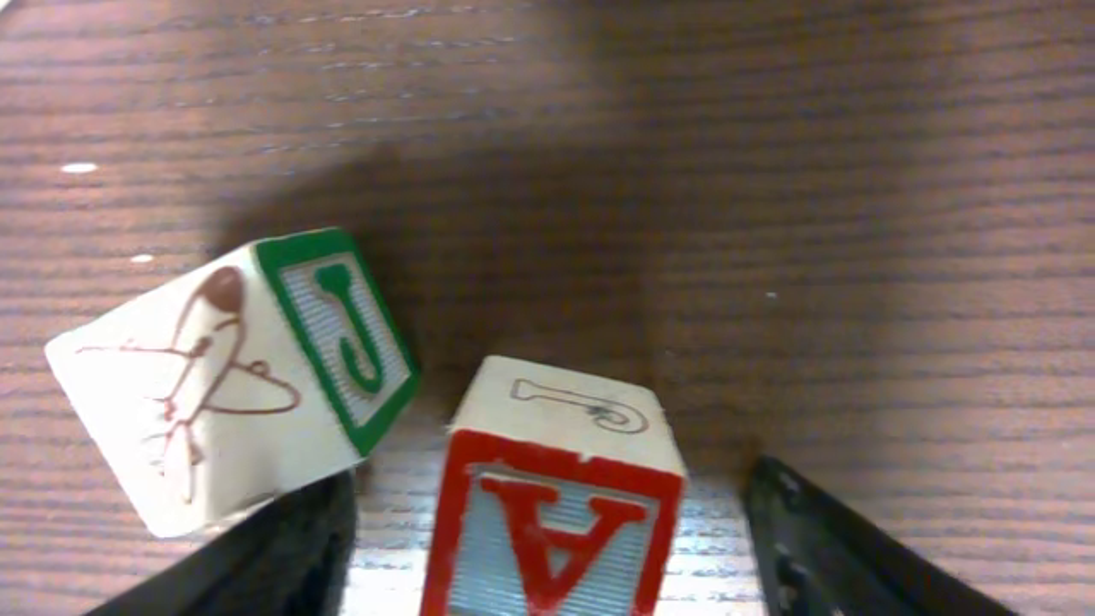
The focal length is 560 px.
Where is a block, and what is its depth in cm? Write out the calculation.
Pixel: (236, 379)
Edge pixels: (188, 274), (293, 488)
Size in the image = √((293 − 188)² + (488 − 274)²) = 238 px
Real size ≈ 2.9 cm
Depth = focal length × real size / size in the image = 560 × 2.9 / 238 = 6.8 cm
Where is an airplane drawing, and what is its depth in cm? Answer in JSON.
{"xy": [189, 375], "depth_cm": 6.6}
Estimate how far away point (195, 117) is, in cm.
9.0
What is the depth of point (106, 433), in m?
0.07
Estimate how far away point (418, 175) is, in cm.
9.0
